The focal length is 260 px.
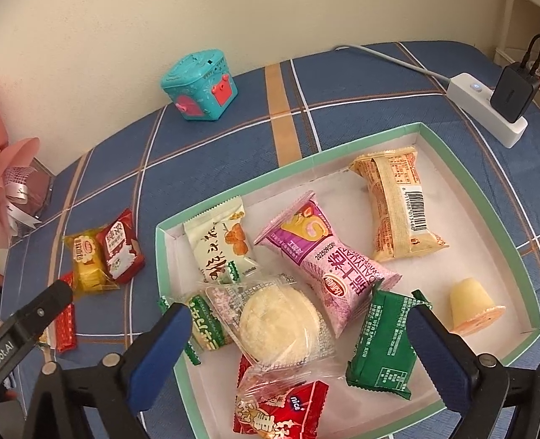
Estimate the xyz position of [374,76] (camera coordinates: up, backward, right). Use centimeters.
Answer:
(20.8, -30.8, 14.4)

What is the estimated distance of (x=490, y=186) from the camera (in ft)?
0.641

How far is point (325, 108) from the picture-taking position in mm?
294

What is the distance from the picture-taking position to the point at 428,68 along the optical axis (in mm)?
296

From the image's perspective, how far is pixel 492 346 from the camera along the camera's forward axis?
0.134m

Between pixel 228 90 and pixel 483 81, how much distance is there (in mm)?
406

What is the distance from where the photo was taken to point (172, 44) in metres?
0.332

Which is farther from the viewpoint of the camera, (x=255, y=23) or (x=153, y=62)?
(x=153, y=62)

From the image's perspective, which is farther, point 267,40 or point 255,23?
point 267,40

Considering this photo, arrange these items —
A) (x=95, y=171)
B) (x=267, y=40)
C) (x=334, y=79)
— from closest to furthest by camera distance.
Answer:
(x=334, y=79), (x=267, y=40), (x=95, y=171)

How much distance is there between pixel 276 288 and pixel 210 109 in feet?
0.893

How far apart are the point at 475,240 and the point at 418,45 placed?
38.1 cm

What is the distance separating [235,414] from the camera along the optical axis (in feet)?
0.530

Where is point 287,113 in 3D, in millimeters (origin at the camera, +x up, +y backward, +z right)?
(133, -305, 20)

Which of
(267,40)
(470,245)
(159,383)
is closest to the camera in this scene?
(159,383)

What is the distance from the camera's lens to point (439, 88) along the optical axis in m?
0.272

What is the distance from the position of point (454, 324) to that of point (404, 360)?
4.5cm

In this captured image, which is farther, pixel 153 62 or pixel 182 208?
pixel 153 62

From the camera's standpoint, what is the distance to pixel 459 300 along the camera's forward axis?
0.141m

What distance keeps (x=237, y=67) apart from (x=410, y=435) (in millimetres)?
534

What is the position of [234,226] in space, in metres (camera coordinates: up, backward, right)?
(-0.006, -0.232, -0.032)

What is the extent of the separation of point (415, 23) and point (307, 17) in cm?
20.2

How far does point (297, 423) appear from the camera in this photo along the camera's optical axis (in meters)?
0.125
